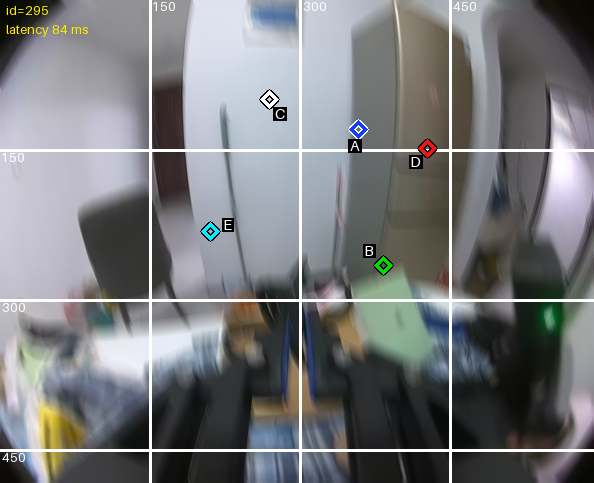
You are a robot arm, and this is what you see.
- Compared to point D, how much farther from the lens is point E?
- 51 centimetres.
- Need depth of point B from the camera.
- 114 centimetres.
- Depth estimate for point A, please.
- 114 centimetres.
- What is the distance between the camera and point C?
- 105 centimetres.
